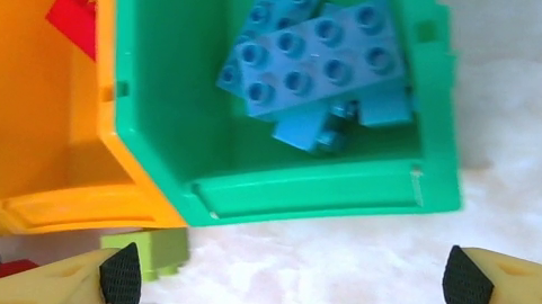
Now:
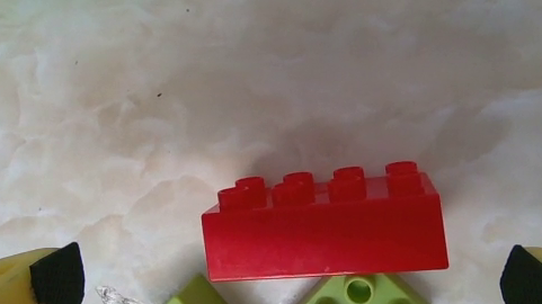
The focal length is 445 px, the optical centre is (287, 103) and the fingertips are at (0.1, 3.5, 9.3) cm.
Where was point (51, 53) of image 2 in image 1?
[313, 273]
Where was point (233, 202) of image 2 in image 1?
out of view
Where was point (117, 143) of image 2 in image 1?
out of view
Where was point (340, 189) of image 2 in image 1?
out of view
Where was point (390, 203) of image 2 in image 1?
out of view
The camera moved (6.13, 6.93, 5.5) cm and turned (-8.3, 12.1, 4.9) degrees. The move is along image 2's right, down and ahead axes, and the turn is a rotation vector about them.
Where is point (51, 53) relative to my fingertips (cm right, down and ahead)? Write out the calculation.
In image 1: (313, 273)
Lens distortion: small
Without the rotation = (313, 273) rotated by (8.3, -12.1, -4.9) degrees = (231, 205)
Shift in x = 231 - 51 = 180 px
Pixels from centre = 231 - 287 = -56 px
Depth = (focal length * move right - pixels from centre * move ahead) / shift = (445 * 6.13 - (-56) * 5.5) / 180 = (2727.85 - (-308)) / 180 = 3035.85 / 180 = 16.9 cm
Right of the camera = (x - centre x) * depth / focal length = (51 - 287) * 16.9 / 445 = -9.0 cm
Down from the camera = (y - centre y) * depth / focal length = (53 - 103) * 16.9 / 445 = -1.9 cm
Offset = (right, down, depth) - fingertips = (-9.0, -1.9, 16.9) - (0.1, 3.5, 9.3) = (-9.1, -5.4, 7.6) cm
Would the fingertips close on that exact spot? no
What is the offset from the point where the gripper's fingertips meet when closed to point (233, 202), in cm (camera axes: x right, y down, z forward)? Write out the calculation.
In image 1: out of view, so can't triangulate
Depth by eye ~ 12.5 cm
Right of the camera = (x - centre x) * depth / focal length = (233 - 287) * 12.5 / 445 = -1.5 cm
Down from the camera = (y - centre y) * depth / focal length = (202 - 103) * 12.5 / 445 = 2.8 cm
Offset = (right, down, depth) - fingertips = (-1.5, 2.8, 12.5) - (0.1, 3.5, 9.3) = (-1.6, -0.7, 3.2) cm
Would the fingertips close on that exact spot? no
